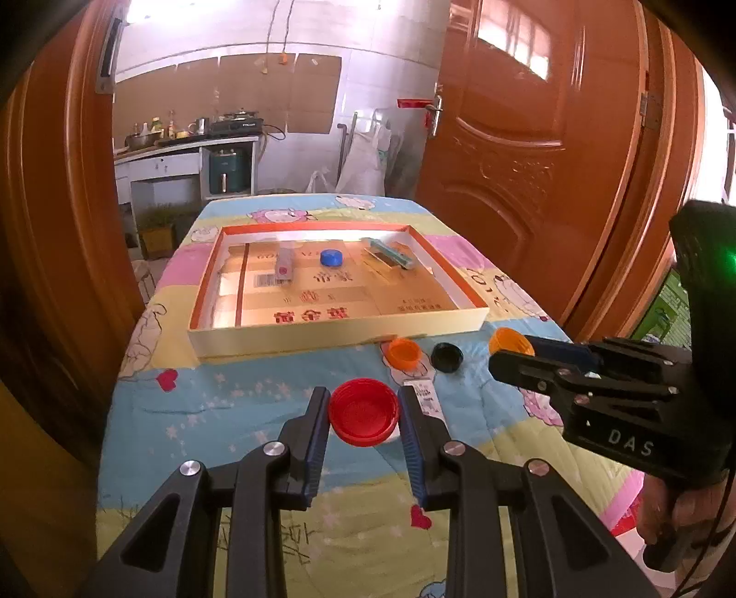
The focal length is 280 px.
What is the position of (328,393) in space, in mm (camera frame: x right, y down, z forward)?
(-16, 30, 116)

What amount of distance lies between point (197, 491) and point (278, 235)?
39.1 centimetres

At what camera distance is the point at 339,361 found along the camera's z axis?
0.804 ft

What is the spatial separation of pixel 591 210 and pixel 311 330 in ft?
2.106

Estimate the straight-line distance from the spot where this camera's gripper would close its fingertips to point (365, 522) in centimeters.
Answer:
9.1

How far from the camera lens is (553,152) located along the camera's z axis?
49.2cm

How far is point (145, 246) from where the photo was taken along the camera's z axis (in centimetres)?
140.6

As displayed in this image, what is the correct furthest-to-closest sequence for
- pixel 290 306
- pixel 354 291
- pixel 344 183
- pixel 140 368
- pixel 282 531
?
pixel 344 183 > pixel 354 291 > pixel 290 306 > pixel 140 368 > pixel 282 531

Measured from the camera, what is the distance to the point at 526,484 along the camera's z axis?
2.38 inches

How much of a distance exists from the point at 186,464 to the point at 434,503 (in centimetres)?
7.4

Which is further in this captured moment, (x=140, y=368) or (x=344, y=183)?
(x=344, y=183)

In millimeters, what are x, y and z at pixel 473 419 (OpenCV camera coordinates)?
(90, 82, 215)

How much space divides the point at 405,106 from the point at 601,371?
1.835m

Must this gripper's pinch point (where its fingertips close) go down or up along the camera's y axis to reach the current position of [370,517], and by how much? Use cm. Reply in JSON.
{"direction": "down", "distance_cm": 8.8}

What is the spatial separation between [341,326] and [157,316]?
0.201 m

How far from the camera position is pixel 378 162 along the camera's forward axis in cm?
135.8

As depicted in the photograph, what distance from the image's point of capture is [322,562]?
0.119 m

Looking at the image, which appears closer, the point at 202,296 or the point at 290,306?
the point at 202,296

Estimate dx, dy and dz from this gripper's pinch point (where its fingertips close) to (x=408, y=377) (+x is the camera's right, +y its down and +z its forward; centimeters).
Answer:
(3.7, 1.4, 10.9)

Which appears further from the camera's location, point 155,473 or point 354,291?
point 354,291

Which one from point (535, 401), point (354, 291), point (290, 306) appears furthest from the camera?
point (354, 291)

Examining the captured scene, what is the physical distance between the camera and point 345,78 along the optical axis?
1503 millimetres

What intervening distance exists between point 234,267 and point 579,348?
36.9 cm

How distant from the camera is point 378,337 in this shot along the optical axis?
0.875 ft

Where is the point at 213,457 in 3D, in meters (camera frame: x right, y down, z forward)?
(-0.104, 0.092, 0.157)

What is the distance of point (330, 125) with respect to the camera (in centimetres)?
171.9

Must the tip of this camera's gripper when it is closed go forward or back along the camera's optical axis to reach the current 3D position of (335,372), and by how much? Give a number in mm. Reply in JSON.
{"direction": "forward", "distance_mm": 105}
